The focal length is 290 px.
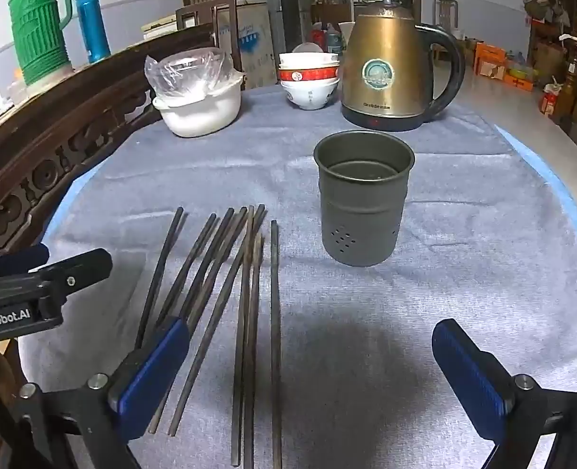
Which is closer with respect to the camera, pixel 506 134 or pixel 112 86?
pixel 506 134

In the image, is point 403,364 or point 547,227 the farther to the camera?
point 547,227

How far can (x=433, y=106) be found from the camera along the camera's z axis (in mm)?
435

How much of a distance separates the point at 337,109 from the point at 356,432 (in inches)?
21.04

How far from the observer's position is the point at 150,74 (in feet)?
1.477

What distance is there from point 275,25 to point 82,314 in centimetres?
288.0

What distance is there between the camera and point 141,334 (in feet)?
0.775

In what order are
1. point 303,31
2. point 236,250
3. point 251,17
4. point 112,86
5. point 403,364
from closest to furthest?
1. point 403,364
2. point 236,250
3. point 112,86
4. point 251,17
5. point 303,31

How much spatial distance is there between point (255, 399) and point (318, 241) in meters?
0.164

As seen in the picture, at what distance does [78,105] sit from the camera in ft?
1.446

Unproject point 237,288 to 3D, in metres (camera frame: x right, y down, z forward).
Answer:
(-0.047, 0.050, 0.266)

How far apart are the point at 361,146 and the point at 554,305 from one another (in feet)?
0.828

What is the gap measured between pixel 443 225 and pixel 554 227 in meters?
0.161

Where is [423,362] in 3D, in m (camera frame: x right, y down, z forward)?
(0.102, 0.099, 0.192)

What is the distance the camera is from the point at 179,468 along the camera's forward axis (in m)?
0.153

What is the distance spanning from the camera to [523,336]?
182 millimetres

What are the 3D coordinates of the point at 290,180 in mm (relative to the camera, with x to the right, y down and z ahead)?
(2, -69, 374)

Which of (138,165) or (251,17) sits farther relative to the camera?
(251,17)

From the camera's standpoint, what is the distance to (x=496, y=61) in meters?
2.614

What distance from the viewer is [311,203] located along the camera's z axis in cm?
33.9

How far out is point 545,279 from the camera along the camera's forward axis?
21.4 cm

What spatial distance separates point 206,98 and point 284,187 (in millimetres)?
233

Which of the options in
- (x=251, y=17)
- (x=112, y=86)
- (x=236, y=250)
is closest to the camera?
(x=236, y=250)
